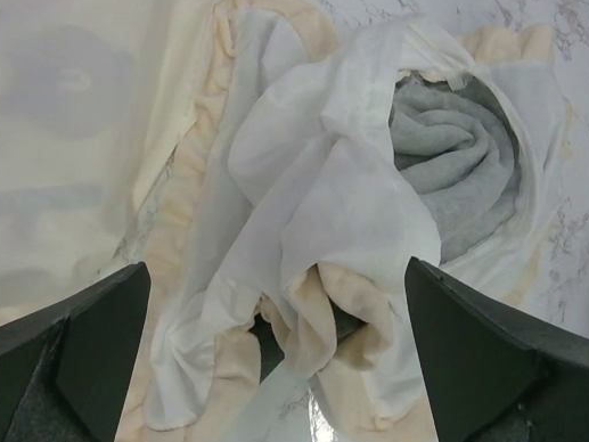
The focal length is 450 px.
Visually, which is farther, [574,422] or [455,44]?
[455,44]

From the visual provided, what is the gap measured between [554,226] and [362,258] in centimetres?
34.7

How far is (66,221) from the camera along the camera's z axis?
0.319 metres

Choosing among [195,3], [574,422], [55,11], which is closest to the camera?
[574,422]

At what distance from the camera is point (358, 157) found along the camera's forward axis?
305 millimetres

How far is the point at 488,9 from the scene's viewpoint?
22.51 inches

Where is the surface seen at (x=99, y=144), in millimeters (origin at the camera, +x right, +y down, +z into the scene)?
(-152, -60, 342)

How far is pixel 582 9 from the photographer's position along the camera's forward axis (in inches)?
24.06

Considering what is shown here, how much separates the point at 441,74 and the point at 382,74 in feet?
0.414

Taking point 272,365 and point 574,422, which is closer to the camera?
point 574,422

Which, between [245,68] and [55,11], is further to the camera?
[245,68]

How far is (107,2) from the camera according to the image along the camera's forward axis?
0.370 metres

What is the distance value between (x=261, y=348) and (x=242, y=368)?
0.023 m

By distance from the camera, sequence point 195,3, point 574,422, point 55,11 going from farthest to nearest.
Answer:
point 195,3 → point 55,11 → point 574,422

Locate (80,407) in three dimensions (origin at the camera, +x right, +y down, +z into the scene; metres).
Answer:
(-0.047, 0.041, 0.095)

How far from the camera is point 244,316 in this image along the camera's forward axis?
1.105ft

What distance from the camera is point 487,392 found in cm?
9.2

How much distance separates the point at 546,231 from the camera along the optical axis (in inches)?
19.47

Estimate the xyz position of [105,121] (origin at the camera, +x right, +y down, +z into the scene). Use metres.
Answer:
(-0.151, -0.079, 0.348)

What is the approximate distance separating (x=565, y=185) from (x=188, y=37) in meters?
0.452

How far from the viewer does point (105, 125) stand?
348 mm

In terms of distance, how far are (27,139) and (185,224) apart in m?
0.146

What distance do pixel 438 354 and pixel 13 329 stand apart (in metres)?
0.101
